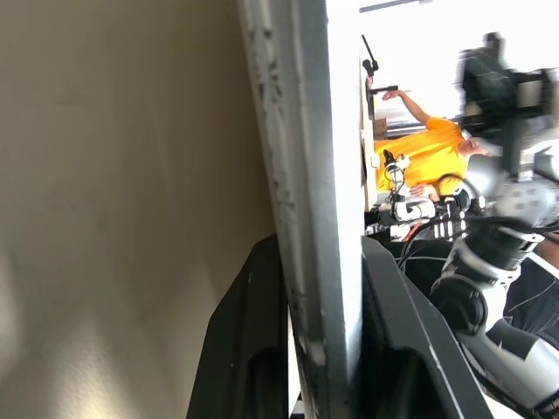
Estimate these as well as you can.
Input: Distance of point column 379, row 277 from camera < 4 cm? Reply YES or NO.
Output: NO.
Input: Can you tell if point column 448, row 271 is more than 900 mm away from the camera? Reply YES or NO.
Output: NO.
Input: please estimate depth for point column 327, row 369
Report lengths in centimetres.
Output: It's about 6.1 cm away.
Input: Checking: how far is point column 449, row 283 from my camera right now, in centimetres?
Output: The camera is 35.0 cm from point column 449, row 283.
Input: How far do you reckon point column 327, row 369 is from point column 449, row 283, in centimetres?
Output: I'd say 33.6 cm.
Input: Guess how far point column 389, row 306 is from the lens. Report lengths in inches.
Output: Approximately 2.5 in.
